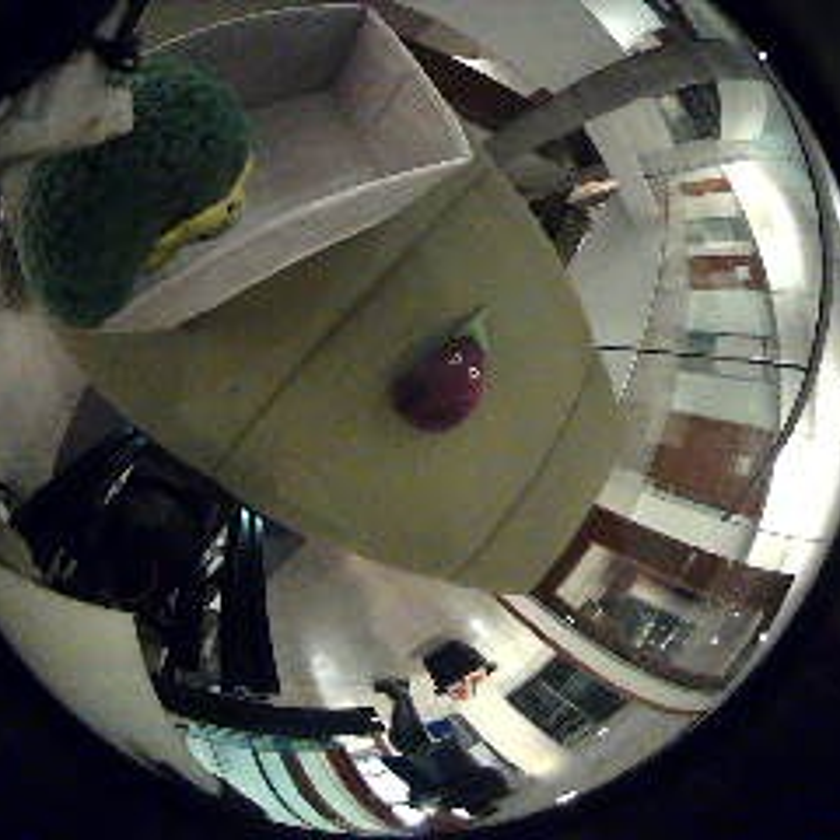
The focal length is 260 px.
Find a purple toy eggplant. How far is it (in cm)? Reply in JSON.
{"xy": [439, 393], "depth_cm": 30.5}
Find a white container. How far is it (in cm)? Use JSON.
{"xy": [355, 131], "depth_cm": 28.7}
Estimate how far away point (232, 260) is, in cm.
15.8
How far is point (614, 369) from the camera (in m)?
1.998
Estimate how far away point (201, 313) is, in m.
0.265
